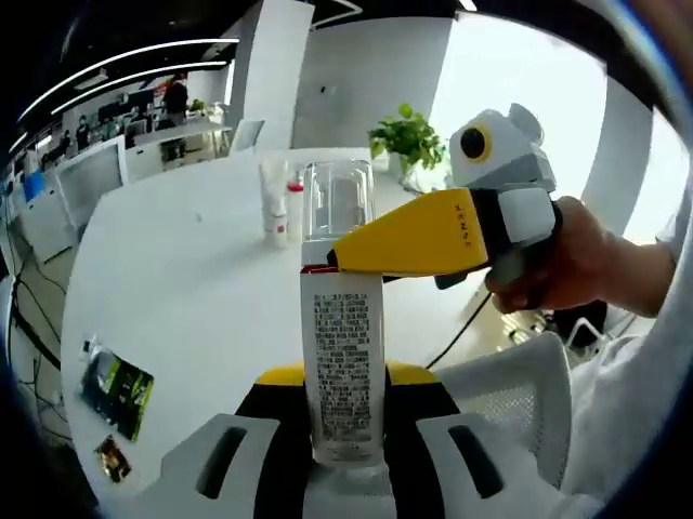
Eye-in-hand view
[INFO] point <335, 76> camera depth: 98.1 inches.
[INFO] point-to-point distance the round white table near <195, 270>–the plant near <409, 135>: 38.8 inches.
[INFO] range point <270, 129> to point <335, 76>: 48.4 inches.
